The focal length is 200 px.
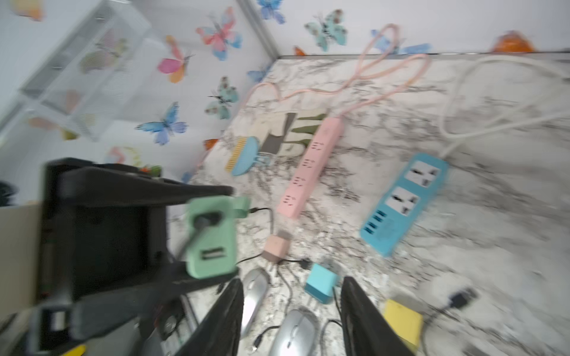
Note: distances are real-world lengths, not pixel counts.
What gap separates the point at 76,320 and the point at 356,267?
0.316m

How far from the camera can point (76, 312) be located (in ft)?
0.297

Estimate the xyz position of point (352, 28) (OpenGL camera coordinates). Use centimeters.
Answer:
(17.2, 35.8, -51.7)

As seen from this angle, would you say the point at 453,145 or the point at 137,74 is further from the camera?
the point at 137,74

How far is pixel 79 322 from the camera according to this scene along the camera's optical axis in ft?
0.297

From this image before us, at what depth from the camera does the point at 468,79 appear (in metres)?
0.359

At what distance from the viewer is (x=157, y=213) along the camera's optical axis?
14.5 cm

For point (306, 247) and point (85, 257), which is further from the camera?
point (306, 247)

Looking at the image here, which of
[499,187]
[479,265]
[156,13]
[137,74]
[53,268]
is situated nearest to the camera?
[53,268]

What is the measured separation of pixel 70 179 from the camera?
10.0 centimetres

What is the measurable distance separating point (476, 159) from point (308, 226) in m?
0.285

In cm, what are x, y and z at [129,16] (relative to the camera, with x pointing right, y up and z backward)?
(-32.0, 30.5, -40.5)

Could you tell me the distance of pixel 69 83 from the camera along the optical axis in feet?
1.477

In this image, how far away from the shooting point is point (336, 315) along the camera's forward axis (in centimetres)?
30.3

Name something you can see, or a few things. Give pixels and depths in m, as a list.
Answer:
- pink power strip (312, 165): 0.414 m
- blue power strip (404, 203): 0.295 m
- charger (211, 238): 0.105 m

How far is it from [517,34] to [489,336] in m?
0.440

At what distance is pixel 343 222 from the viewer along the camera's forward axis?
14.14 inches

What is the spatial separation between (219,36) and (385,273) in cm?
77.2
